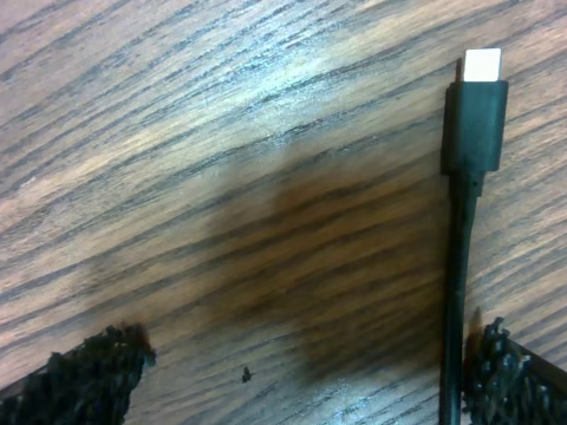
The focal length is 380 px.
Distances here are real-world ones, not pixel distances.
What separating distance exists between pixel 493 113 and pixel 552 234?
37 mm

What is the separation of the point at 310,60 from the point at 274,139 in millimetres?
21

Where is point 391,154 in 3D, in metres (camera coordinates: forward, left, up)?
(0.093, -0.027, 0.015)

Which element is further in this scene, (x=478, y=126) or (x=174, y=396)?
(x=174, y=396)

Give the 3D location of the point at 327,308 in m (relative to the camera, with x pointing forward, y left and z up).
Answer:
(0.099, -0.012, -0.025)

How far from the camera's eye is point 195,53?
9.4cm

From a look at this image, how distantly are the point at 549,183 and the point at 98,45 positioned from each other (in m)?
0.117

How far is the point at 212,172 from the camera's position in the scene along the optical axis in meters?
0.097

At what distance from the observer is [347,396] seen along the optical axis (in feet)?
0.333

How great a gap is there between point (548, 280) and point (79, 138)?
125 millimetres

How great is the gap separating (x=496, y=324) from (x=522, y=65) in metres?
0.065

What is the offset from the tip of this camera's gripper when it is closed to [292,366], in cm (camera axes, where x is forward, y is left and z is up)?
(0.7, 0.4, -0.6)

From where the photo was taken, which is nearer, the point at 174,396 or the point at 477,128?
the point at 477,128

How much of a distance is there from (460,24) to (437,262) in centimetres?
5.9

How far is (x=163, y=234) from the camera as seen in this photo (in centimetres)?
9.9

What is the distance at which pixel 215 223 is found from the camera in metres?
0.098

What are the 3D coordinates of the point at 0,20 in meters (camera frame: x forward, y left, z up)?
(0.096, 0.068, 0.046)

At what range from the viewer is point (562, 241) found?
0.305 ft

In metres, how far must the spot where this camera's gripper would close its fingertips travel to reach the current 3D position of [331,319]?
0.010

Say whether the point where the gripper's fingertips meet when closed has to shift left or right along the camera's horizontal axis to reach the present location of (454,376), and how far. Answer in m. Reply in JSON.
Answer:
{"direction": "right", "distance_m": 0.037}

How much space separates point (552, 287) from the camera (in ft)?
0.310

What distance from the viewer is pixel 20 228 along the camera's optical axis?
0.333ft

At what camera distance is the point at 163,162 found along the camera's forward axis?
0.319 ft
